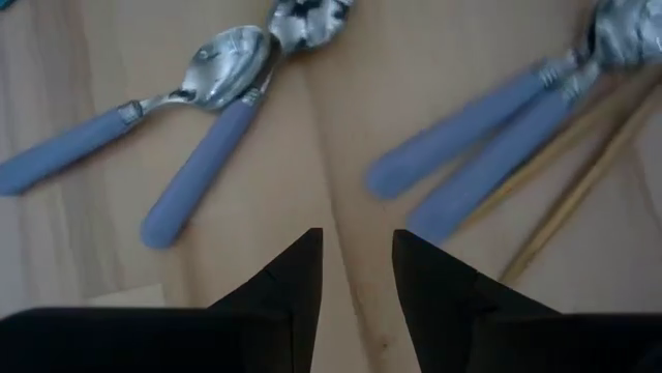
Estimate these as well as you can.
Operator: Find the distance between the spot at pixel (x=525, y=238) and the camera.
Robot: Approx. 6.1 inches
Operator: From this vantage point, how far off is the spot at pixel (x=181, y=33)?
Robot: Approx. 6.9 inches
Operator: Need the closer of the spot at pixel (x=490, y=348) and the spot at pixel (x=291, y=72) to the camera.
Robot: The spot at pixel (x=490, y=348)
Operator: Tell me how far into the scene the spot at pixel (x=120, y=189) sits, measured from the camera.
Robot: Approx. 6.8 inches
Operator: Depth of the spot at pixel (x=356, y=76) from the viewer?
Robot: Approx. 6.5 inches
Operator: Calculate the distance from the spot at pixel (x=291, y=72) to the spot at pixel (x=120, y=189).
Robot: Approx. 4.2 inches
